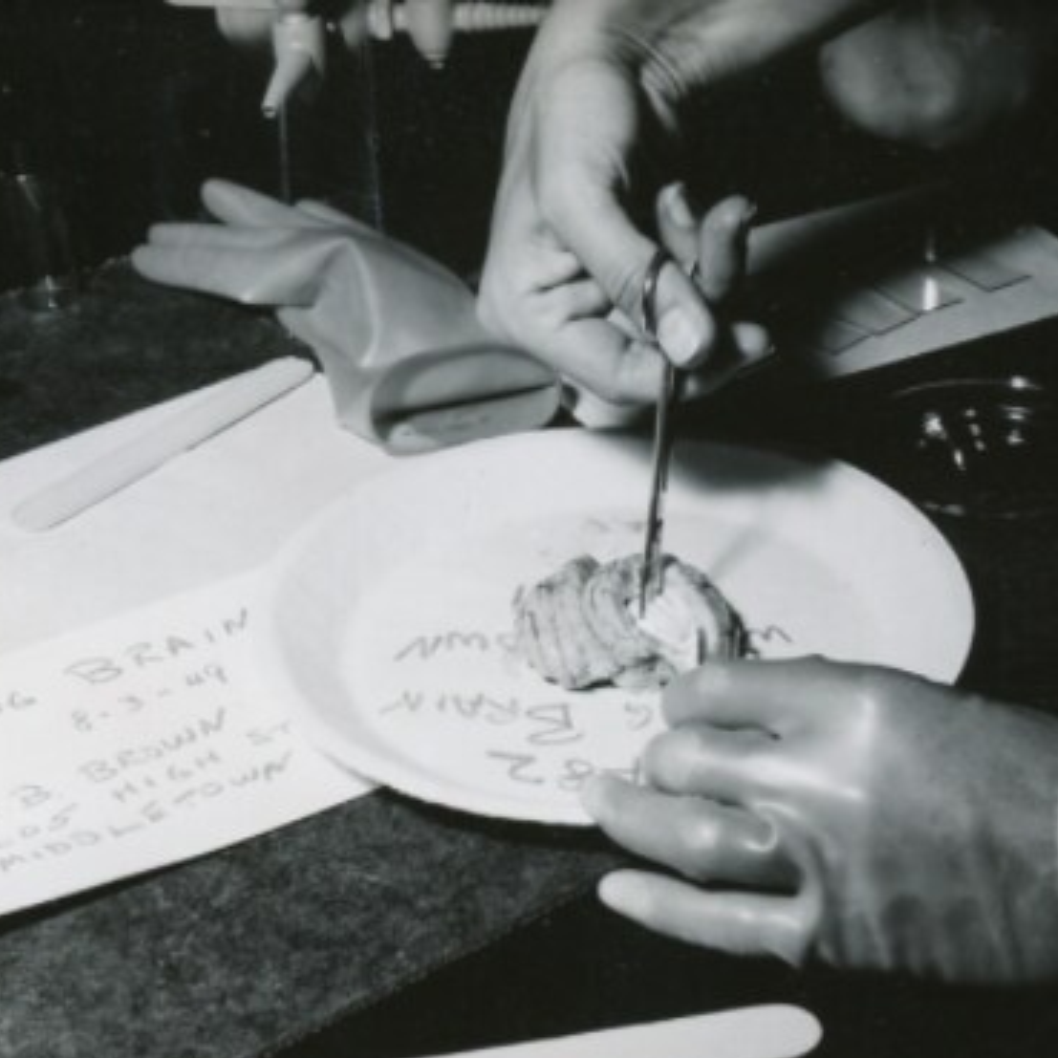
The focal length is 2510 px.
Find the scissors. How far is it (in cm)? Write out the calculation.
Position in the image: (658, 437)
Edges: (643, 612), (660, 250)
Apparent size = √((660 - 643)² + (612 - 250)²) = 362 px
True size ≈ 10.7 cm
Distance from the camera = focal length · true size / apparent size = 2510 · 10.7 / 362 = 74.2 cm
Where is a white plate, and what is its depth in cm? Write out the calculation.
Position in the image: (514, 523)
Edges: (268, 660), (939, 540)
Apparent size = √((939 - 268)² + (660 - 540)²) = 682 px
True size ≈ 20.6 cm
Distance from the camera = focal length · true size / apparent size = 2510 · 20.6 / 682 = 75.8 cm
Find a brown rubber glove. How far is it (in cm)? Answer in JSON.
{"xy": [976, 844], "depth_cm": 65.6}
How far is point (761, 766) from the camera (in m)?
0.662
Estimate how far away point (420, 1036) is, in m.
0.676
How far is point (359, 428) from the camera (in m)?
0.852
